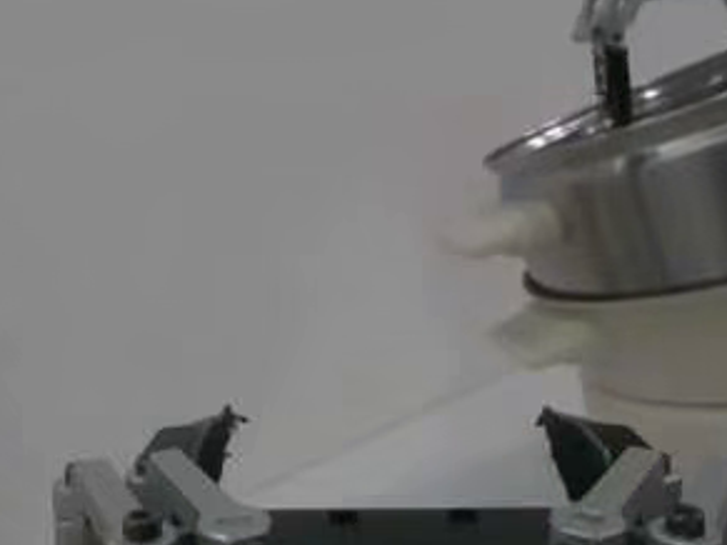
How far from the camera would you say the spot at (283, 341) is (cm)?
70.4 cm
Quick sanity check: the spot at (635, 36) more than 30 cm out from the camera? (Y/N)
Y
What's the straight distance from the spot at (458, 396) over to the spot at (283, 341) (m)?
0.165 m
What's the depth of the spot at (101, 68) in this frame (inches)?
25.6 in
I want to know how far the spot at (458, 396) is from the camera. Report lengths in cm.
74.0 cm
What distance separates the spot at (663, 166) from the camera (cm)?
32.4 cm
